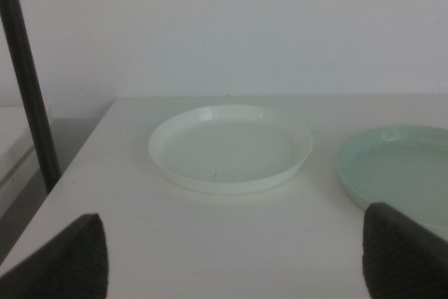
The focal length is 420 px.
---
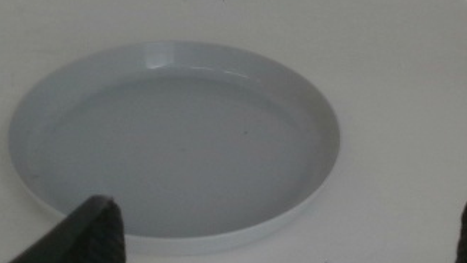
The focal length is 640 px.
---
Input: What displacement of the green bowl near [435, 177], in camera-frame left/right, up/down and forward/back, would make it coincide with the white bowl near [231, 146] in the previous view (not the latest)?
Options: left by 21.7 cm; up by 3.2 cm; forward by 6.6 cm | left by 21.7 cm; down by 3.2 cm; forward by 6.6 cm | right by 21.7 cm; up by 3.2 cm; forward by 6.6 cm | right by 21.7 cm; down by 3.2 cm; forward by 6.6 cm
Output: left by 21.7 cm; up by 3.2 cm; forward by 6.6 cm
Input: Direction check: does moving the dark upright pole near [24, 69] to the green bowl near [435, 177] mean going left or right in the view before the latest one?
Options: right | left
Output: right
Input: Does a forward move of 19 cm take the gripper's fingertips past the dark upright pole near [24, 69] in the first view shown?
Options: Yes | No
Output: No
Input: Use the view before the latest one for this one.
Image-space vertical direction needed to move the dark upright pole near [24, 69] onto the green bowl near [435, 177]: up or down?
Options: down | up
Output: down
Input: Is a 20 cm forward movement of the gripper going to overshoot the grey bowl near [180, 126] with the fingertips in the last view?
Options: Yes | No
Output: No
